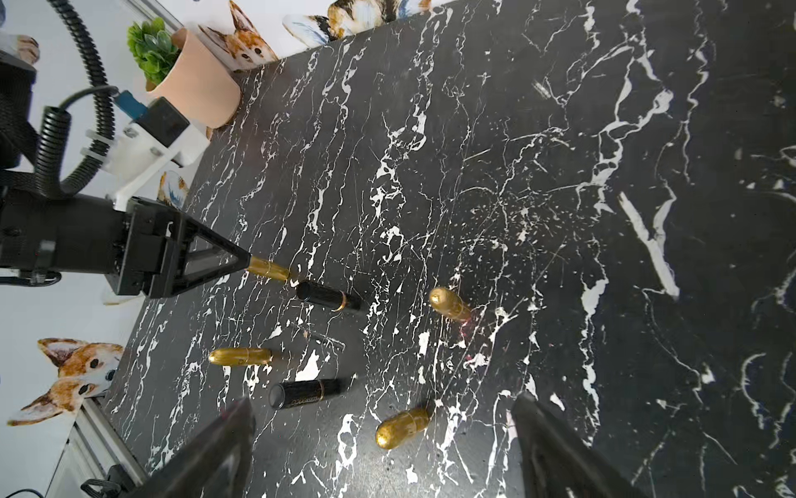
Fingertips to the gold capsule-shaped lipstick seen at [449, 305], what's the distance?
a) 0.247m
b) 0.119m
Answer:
b) 0.119m
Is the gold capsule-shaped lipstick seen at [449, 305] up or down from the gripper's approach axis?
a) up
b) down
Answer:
b) down
